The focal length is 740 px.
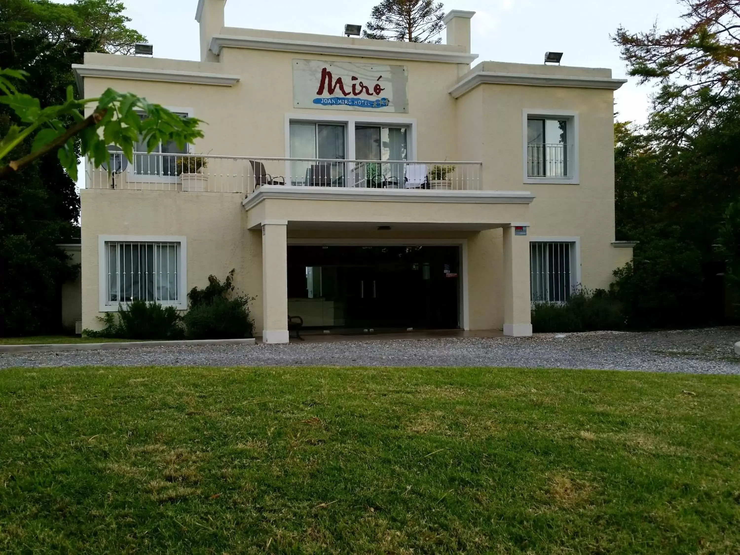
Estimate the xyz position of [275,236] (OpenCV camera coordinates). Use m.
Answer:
(-1.85, -0.81, 14.37)

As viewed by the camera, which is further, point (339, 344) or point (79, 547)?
point (339, 344)

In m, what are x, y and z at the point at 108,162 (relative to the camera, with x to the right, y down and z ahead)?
(-0.91, -0.40, 2.55)

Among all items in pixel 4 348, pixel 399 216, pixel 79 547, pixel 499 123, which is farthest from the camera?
pixel 499 123

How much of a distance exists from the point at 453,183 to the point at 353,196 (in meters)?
4.18

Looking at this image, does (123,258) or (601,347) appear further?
(123,258)

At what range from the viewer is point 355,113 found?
18.3 metres

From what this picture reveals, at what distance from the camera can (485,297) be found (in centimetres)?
1831

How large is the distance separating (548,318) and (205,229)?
8.00 meters

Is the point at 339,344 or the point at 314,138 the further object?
the point at 314,138

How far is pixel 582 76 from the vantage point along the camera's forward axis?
61.8ft

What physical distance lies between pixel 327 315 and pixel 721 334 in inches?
354

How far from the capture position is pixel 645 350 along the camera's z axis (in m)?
12.5

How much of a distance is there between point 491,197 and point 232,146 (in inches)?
248

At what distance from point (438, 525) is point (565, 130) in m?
16.0

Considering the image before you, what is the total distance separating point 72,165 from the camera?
2545 mm

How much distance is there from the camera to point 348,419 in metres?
6.02

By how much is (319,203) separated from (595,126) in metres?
8.24

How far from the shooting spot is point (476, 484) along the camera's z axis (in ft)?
15.9

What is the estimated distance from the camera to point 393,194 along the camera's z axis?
14961 millimetres

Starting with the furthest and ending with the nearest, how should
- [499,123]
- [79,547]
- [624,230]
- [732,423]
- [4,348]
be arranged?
[624,230] > [499,123] > [4,348] > [732,423] > [79,547]

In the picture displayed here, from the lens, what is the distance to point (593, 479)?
4.95 metres

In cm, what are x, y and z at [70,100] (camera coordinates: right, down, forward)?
(-96, -57, 236)
